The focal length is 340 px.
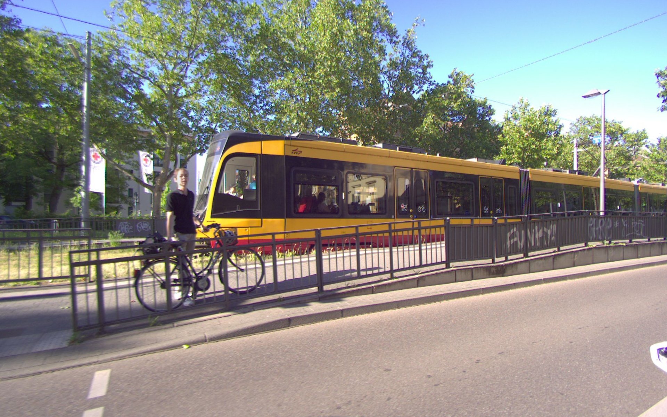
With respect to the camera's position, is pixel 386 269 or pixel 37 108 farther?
pixel 37 108

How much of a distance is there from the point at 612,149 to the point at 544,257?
185 feet

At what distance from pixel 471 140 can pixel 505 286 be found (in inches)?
1325

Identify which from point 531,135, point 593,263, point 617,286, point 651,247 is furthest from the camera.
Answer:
point 531,135

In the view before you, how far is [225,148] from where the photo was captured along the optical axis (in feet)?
27.5

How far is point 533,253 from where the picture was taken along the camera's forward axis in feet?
26.7

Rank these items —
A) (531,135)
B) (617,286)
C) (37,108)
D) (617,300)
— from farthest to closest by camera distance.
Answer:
(531,135), (37,108), (617,286), (617,300)

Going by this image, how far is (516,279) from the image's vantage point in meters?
6.90

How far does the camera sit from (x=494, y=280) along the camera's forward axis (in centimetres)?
682

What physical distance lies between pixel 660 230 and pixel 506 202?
515 centimetres

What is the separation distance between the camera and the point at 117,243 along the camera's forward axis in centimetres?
1210

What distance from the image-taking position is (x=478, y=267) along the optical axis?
705 cm

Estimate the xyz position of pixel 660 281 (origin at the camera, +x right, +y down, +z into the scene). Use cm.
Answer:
(709, 147, 748)

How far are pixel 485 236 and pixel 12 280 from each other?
31.3 ft

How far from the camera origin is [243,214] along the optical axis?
8516 mm

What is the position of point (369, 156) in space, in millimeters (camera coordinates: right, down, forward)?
(1000, -1593, 10388)

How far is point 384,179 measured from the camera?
1065cm

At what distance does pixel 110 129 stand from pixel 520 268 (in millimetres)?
24869

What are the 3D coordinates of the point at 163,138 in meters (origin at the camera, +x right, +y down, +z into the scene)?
(-13.49, -5.47, 26.69)

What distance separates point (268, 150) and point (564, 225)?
7971 millimetres

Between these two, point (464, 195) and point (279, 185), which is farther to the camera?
point (464, 195)

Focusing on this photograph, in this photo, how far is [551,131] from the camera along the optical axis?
26.1 meters

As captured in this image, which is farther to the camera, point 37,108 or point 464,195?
point 37,108
